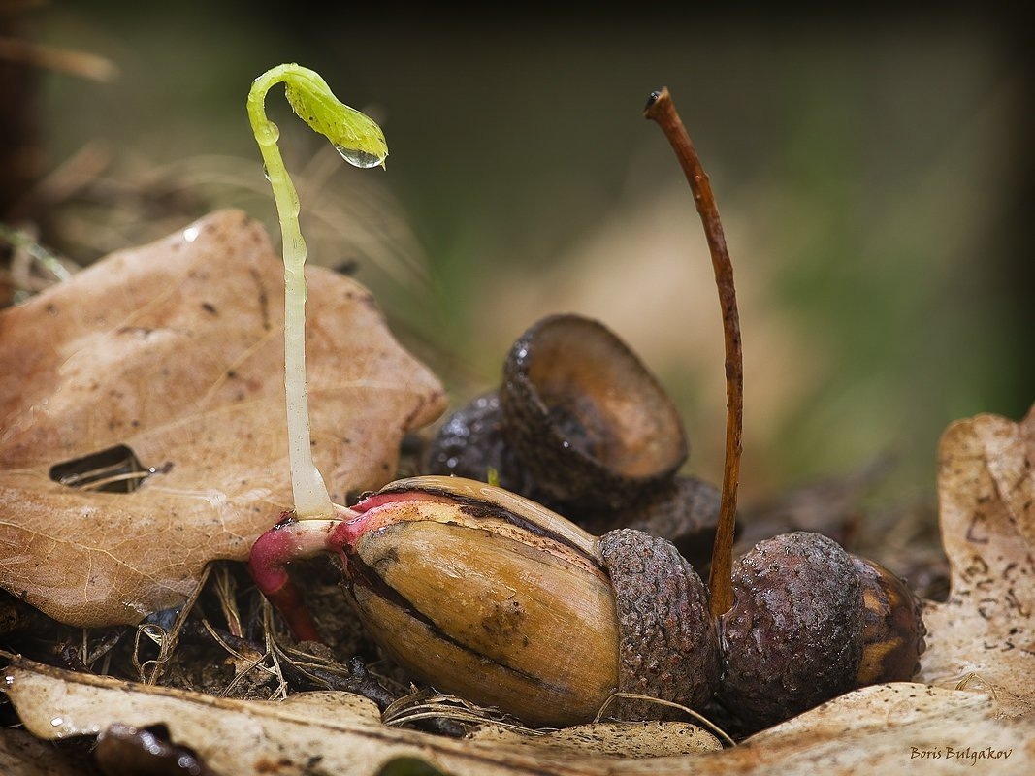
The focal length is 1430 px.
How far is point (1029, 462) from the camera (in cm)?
12.4
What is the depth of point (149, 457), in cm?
11.5
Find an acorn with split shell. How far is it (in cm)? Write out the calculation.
Location: (510, 601)
Endpoints: (266, 535), (717, 655)
Size in pixels = √((717 - 266)² + (655 - 535)²) = 467 px
Physical size ≈ 3.2 cm
Depth = focal length × physical size / size in pixels = 1430 × 3.2 / 467 = 9.8 cm
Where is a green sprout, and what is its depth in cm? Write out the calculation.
Location: (356, 153)
Endpoints: (300, 516), (309, 70)
Size in pixels = √((309 - 300)² + (516 - 70)²) = 446 px
Physical size ≈ 3.1 cm
Depth = focal length × physical size / size in pixels = 1430 × 3.1 / 446 = 9.9 cm
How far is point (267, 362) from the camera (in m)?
0.12
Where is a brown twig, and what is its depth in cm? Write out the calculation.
Location: (730, 332)
Endpoints: (664, 88), (730, 605)
Size in pixels = √((730 - 664)² + (605 - 88)²) = 521 px
Physical size ≈ 3.6 cm
Depth = focal length × physical size / size in pixels = 1430 × 3.6 / 521 = 9.9 cm
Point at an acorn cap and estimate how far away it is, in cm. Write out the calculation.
Location: (589, 414)
Endpoints: (525, 331), (647, 493)
Size in pixels = √((647 - 525)² + (493 - 331)²) = 203 px
Physical size ≈ 1.8 cm
Depth = focal length × physical size / size in pixels = 1430 × 1.8 / 203 = 12.7 cm
